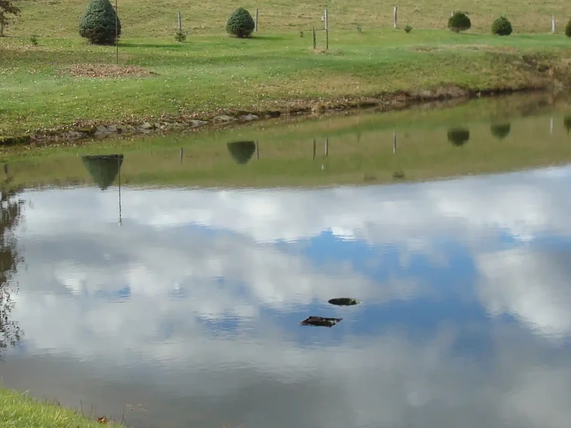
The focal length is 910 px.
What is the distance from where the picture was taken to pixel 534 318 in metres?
12.1

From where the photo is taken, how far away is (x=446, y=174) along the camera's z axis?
74.6 feet

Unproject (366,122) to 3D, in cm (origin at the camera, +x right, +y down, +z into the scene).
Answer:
(282, -318, 3196)

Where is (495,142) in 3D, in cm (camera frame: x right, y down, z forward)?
(633, -217, 2804)

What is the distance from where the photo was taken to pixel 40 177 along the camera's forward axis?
71.0 feet

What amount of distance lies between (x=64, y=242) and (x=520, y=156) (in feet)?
47.8

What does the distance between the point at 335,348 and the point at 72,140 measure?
1825cm

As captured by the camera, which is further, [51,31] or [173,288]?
[51,31]

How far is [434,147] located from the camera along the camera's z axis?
26963mm

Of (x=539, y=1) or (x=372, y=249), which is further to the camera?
(x=539, y=1)

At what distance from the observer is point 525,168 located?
23835 millimetres

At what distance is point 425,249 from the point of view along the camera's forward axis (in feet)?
50.5

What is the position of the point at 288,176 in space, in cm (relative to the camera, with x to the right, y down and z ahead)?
(7, -92, 2232)

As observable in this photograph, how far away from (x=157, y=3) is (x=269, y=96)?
23.9 m

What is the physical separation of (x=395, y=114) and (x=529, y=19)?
29.1 meters

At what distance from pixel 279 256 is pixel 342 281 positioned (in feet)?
5.50

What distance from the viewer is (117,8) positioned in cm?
5233

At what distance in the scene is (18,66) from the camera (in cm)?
3557

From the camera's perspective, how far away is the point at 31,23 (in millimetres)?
48722

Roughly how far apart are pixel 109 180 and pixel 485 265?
1028cm

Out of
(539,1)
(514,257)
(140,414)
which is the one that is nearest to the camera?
(140,414)

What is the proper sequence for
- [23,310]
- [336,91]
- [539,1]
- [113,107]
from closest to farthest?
[23,310] → [113,107] → [336,91] → [539,1]

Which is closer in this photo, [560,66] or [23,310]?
[23,310]
